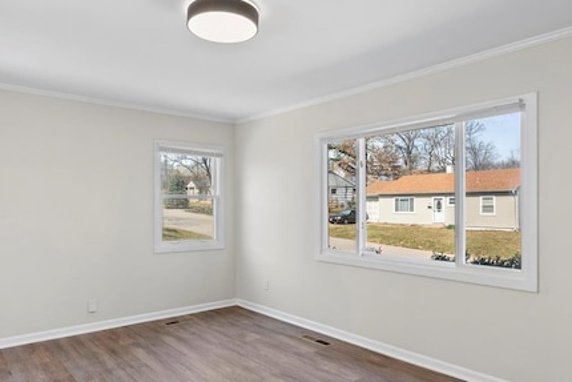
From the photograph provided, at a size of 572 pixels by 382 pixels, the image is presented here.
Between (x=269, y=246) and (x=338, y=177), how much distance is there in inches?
52.7

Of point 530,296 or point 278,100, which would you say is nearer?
point 530,296

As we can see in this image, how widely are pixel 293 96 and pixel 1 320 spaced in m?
3.77

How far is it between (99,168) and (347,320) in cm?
320

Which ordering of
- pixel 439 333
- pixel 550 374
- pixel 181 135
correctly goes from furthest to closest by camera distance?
pixel 181 135 → pixel 439 333 → pixel 550 374

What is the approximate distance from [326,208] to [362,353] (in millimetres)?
1565

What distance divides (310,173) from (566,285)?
2.57m

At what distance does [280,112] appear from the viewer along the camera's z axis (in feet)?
16.8

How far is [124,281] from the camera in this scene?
465cm

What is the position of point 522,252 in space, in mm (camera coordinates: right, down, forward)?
(1728, 458, 3161)

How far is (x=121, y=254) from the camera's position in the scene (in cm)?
464

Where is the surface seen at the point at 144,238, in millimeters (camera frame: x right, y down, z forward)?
(-1735, 586, 4843)

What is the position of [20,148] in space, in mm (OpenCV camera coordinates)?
(-2698, -432, 3966)

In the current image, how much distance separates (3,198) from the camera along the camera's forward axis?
12.6 ft

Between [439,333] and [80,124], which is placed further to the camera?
[80,124]

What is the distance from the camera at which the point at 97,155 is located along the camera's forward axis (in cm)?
449

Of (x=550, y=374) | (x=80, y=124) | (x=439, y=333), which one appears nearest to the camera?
(x=550, y=374)

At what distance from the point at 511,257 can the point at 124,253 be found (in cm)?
389

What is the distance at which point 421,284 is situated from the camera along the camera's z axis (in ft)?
12.2

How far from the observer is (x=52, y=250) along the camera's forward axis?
13.5 feet

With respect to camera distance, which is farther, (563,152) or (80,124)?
(80,124)

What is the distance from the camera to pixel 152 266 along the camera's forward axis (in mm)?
4904

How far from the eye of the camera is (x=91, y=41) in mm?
2923
